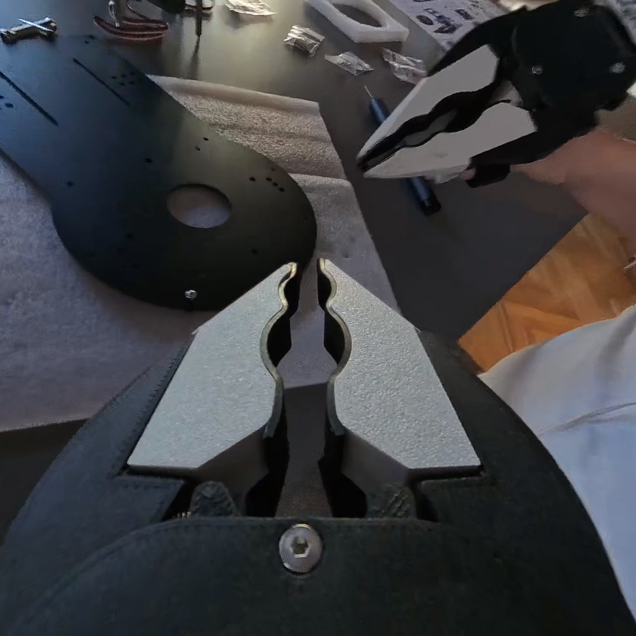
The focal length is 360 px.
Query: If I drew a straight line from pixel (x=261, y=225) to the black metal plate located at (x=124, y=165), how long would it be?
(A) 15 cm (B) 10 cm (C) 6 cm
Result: (B)
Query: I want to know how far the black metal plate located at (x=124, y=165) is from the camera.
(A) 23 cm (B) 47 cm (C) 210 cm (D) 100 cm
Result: (A)
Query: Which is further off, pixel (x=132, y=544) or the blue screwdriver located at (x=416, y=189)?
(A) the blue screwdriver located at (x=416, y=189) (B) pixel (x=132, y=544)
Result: (A)
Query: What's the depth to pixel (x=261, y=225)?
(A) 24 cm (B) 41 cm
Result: (A)
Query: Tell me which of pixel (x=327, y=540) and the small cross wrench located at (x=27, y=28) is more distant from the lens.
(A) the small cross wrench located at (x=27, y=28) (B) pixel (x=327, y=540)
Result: (A)
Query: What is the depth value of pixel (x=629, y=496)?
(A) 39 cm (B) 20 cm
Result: (B)
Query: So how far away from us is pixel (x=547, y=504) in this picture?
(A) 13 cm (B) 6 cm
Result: (B)
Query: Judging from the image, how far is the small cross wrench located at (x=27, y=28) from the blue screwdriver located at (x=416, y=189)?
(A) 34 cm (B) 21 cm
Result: (A)
